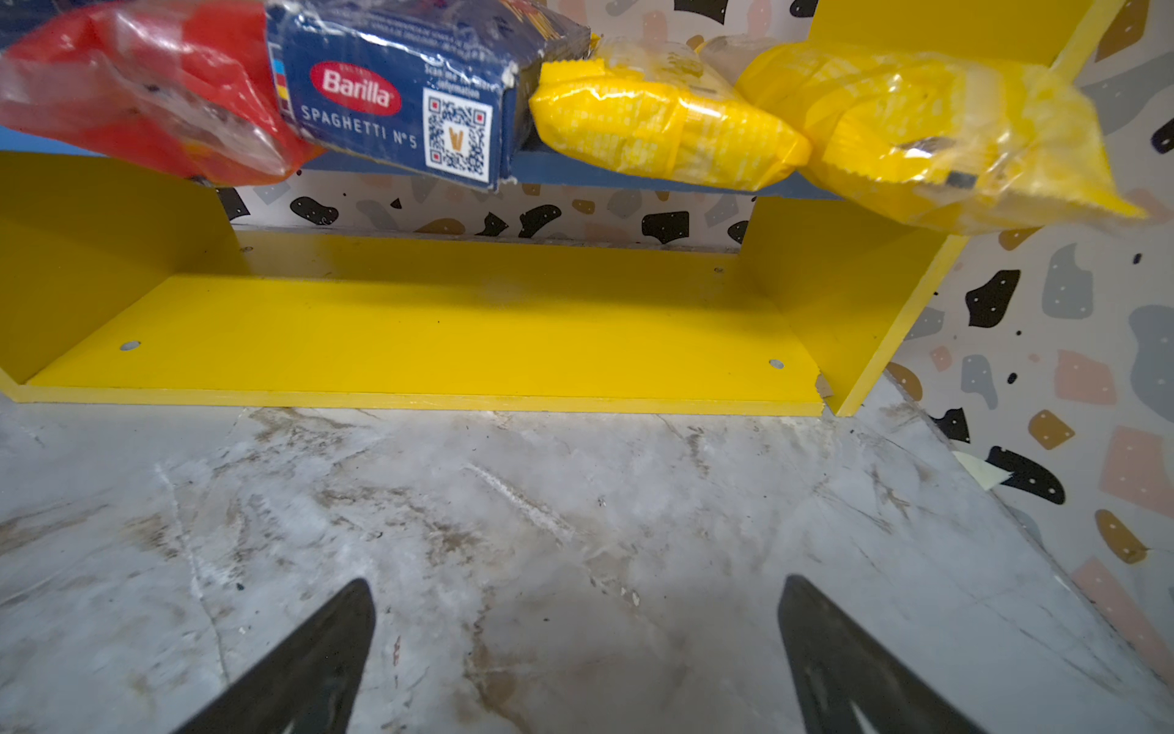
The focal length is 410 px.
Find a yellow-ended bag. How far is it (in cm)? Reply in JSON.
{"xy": [633, 111], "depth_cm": 13.0}
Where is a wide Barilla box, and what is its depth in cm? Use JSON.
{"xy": [405, 82], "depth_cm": 11.5}
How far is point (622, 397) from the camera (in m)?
0.259
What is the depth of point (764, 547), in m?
0.202
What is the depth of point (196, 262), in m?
0.330
